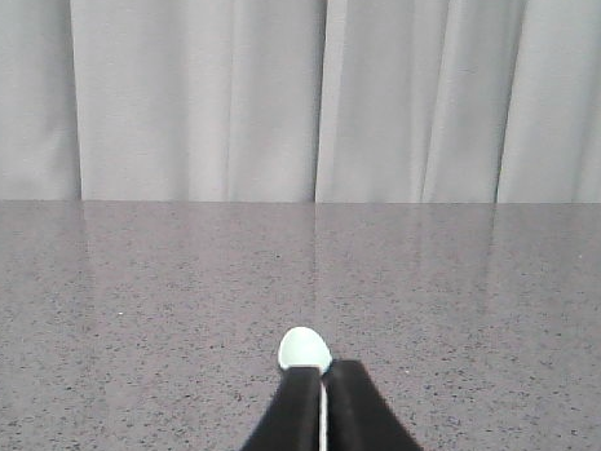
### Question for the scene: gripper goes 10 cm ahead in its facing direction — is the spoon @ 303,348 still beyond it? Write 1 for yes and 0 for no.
1

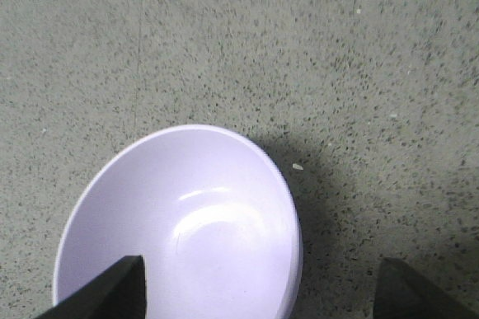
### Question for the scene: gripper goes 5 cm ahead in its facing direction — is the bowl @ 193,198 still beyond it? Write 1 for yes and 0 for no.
1

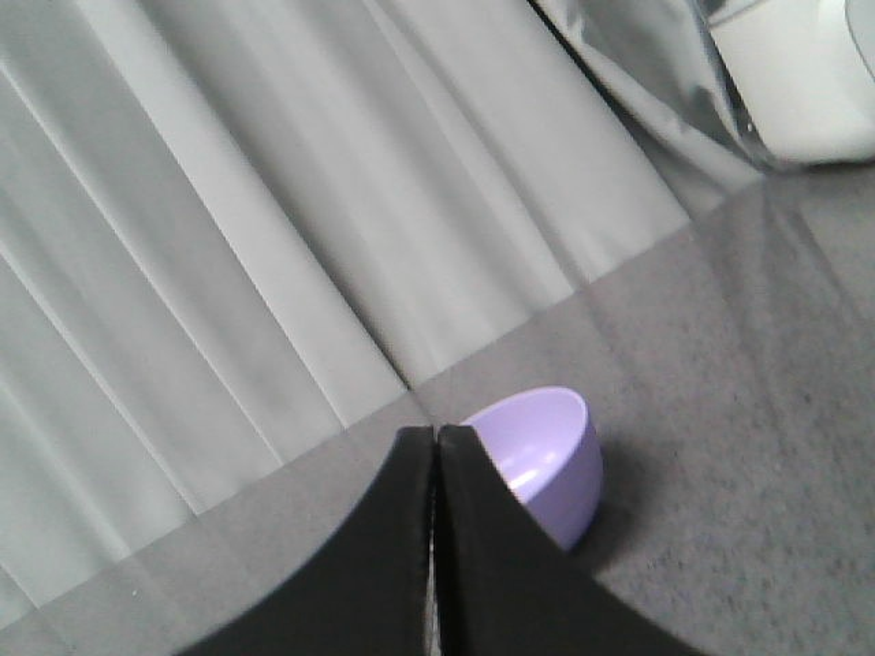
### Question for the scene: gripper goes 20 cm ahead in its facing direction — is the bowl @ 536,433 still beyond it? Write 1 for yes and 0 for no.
1

